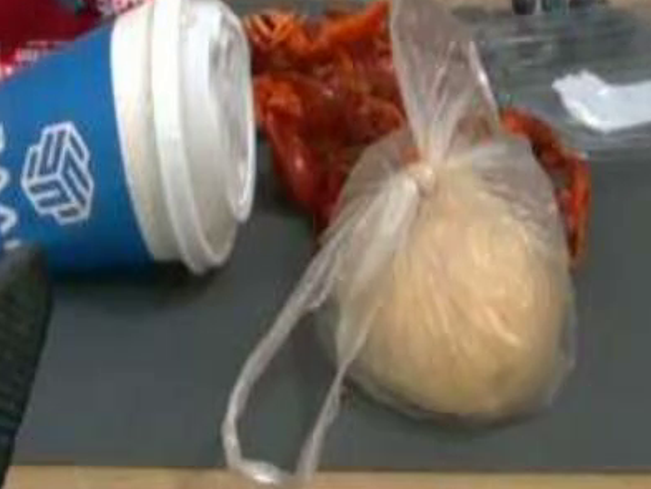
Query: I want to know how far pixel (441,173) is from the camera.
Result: The depth at pixel (441,173) is 27.2 cm.
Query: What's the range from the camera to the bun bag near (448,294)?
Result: The range from the camera to the bun bag near (448,294) is 25.8 cm.
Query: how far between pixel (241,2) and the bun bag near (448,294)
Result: The Euclidean distance from pixel (241,2) to the bun bag near (448,294) measures 36.4 cm.
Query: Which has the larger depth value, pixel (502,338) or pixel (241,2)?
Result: Checking pixel (502,338) against pixel (241,2), the farther from the camera turns out to be pixel (241,2).
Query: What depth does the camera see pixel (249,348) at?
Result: Pixel (249,348) lies at roughly 29.2 cm from the camera.
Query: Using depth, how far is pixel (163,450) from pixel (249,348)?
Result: Straight-line distance, pixel (163,450) to pixel (249,348): 5.0 cm.
